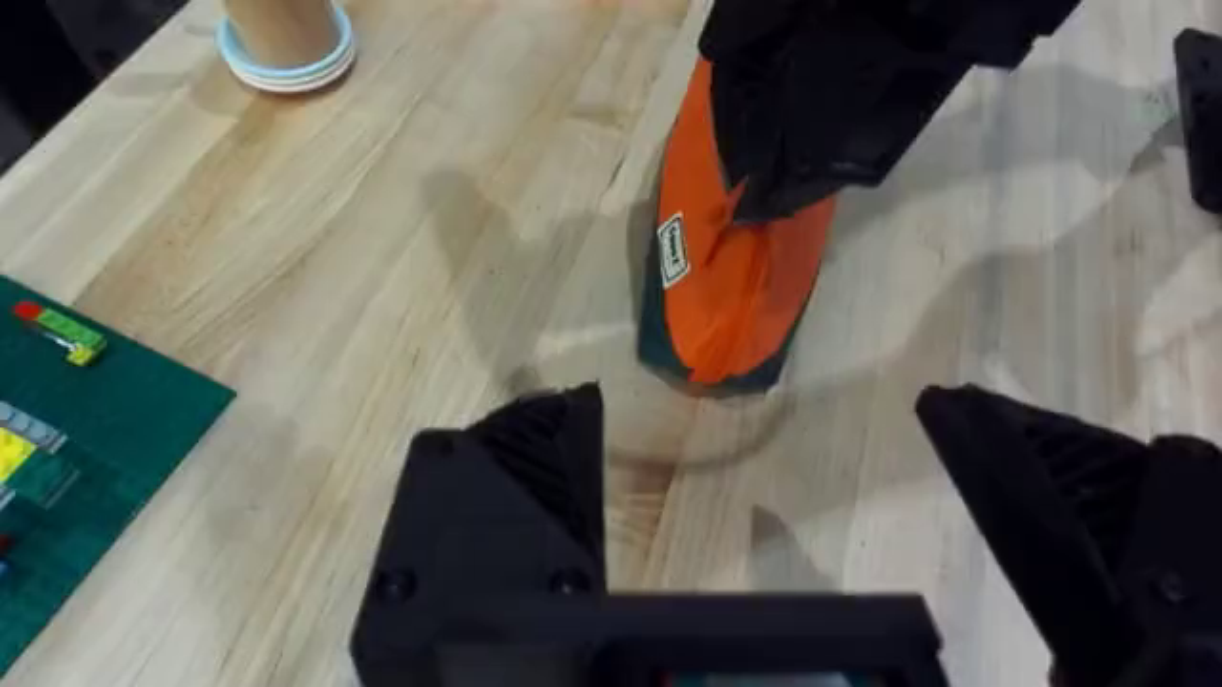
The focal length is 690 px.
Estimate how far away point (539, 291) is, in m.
0.390
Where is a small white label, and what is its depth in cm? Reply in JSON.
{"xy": [676, 266], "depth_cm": 35.7}
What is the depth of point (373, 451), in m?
0.336
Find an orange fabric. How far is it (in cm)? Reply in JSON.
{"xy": [736, 304], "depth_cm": 31.9}
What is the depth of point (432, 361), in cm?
36.2
